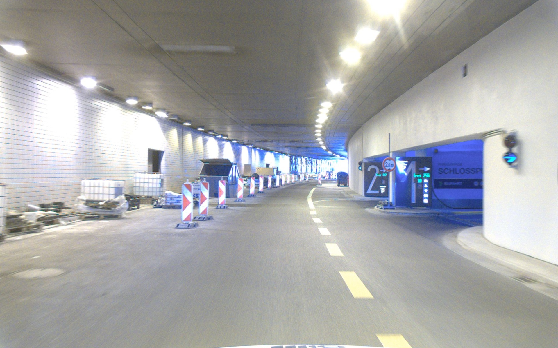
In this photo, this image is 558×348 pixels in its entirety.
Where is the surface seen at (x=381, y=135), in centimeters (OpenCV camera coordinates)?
(477, -167, 2278)

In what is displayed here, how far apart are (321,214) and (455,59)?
761cm

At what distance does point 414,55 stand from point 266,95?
7.94 meters

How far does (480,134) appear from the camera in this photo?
11.1m

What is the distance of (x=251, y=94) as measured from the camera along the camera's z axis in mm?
18436

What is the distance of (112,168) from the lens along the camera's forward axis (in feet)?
63.8

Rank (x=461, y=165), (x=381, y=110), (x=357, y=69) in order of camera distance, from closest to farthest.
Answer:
1. (x=357, y=69)
2. (x=461, y=165)
3. (x=381, y=110)

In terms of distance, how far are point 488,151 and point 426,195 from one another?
905 cm

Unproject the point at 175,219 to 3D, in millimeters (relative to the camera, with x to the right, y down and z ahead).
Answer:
(-3418, 1475, 14851)

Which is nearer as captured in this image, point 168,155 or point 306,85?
point 306,85

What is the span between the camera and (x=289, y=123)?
97.1 feet

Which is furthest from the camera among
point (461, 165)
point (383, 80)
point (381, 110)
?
point (381, 110)

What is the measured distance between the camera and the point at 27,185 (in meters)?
13.1

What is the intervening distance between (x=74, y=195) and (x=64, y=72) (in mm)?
3926

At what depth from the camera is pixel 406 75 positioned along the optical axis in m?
14.4

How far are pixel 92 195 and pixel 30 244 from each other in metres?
6.37

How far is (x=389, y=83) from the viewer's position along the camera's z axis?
15.8 meters

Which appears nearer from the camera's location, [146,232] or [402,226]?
[146,232]

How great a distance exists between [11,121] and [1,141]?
2.21 ft

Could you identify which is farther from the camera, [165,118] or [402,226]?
[165,118]

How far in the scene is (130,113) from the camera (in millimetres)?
21605

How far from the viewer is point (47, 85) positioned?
565 inches

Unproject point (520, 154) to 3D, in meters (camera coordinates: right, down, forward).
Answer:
(4.49, -0.30, 8.88)
